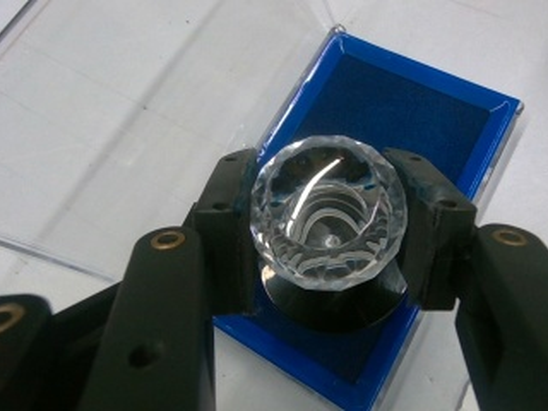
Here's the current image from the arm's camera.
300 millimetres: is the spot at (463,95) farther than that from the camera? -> nope
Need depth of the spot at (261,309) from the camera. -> 135 millimetres
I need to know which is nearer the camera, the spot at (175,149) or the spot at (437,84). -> the spot at (437,84)
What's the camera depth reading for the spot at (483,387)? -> 68 millimetres
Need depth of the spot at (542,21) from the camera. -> 163 millimetres
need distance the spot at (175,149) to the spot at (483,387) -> 154 millimetres
